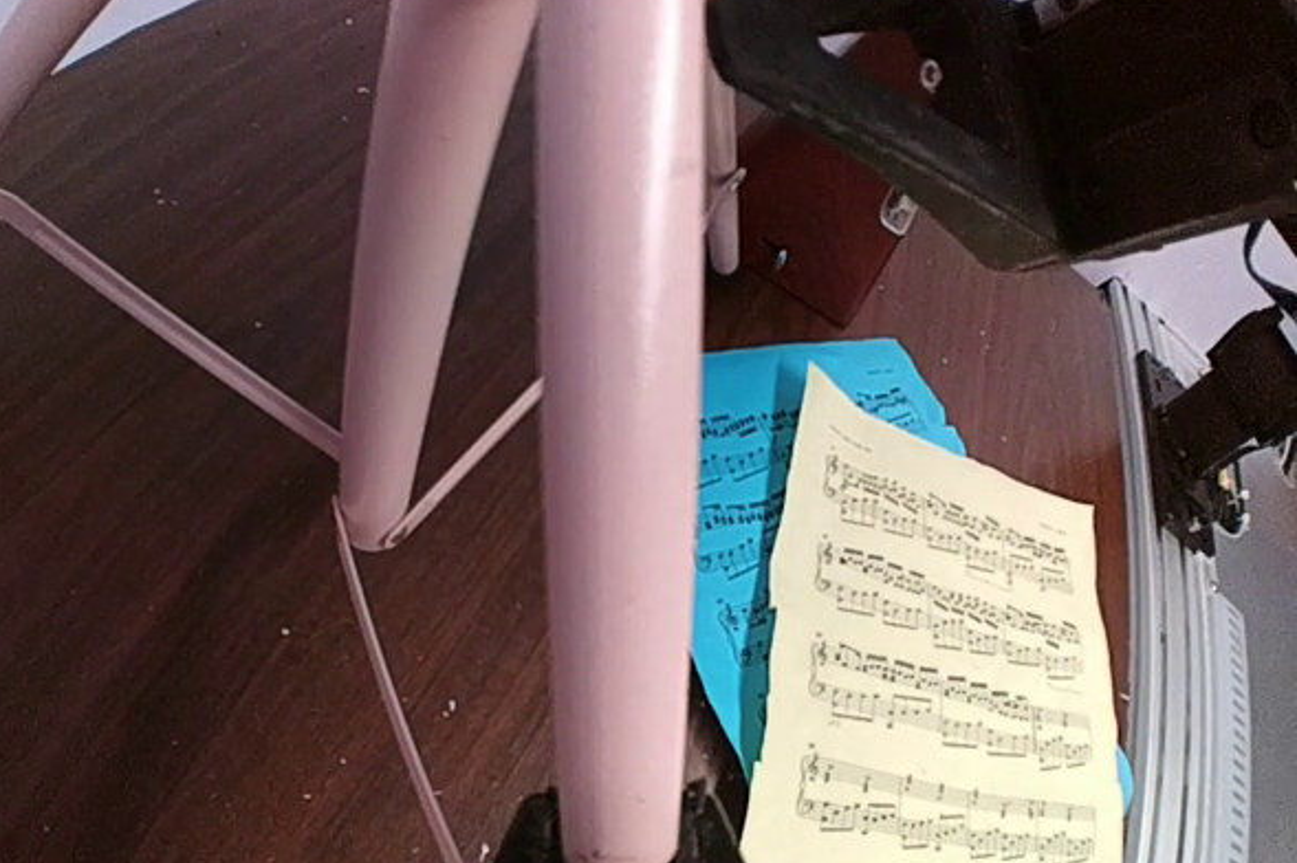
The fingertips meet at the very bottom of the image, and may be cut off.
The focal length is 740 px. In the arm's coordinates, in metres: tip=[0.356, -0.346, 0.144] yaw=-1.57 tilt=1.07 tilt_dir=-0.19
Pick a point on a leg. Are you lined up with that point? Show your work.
Leg: pixel (613, 450)
Spot straight below the gripper: (620, 825)
Gap right in the picture ≈ -0.019 m
Gap up in the picture ≈ 0.020 m
Picture right, in the arm's axes = (cos(yaw), sin(yaw)) = (cos(-1.57), sin(-1.57)) = (0.001, -1.000)
Picture up, in the arm's axes = (-sin(yaw), cos(yaw)) = (1.000, 0.001)
Move = gap right × picture right + gap up × picture up = -0.019 × (0.001, -1.000) + 0.020 × (1.000, 0.001) = (0.020, 0.019) m
New position = tip + move = (0.356, -0.346) + (0.020, 0.019) = (0.376, -0.327) m
Distance to move = √(0.020² + 0.019²) = 0.028 m
Lined up (within 0.02 m)? 0.028 ≥ 0.02, so no
